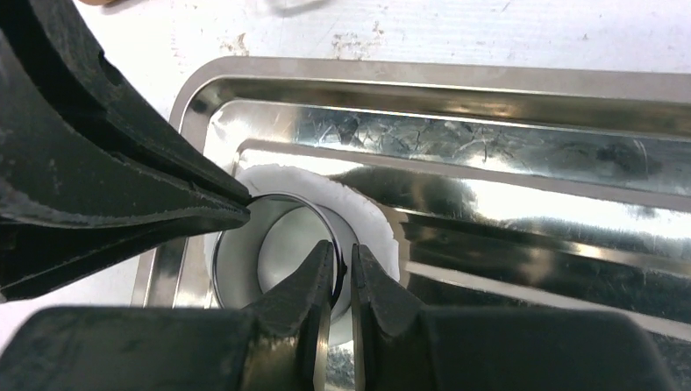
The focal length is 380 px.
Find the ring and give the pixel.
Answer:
(234,259)

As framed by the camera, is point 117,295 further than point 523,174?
Yes

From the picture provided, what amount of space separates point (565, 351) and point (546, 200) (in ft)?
0.443

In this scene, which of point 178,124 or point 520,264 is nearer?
point 520,264

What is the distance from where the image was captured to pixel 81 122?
8.1cm

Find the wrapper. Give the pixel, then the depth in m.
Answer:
(366, 216), 0.157 m

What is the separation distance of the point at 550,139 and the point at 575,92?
0.069 feet

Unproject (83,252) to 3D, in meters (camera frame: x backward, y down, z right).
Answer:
(-0.108, 0.016, -0.075)

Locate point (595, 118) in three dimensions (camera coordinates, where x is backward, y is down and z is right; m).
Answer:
(-0.147, -0.030, 0.098)

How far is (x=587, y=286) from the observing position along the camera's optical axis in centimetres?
14.3

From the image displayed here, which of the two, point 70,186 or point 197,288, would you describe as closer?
point 70,186

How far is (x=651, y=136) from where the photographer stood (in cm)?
14.0

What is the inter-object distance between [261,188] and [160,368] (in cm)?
14.1

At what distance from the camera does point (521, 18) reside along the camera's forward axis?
0.160 meters

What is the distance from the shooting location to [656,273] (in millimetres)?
136

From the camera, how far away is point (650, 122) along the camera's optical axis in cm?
14.0

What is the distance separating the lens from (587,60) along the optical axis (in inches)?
5.90

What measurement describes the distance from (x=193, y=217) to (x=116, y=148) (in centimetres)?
4.2

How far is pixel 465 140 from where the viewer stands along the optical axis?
0.164 m
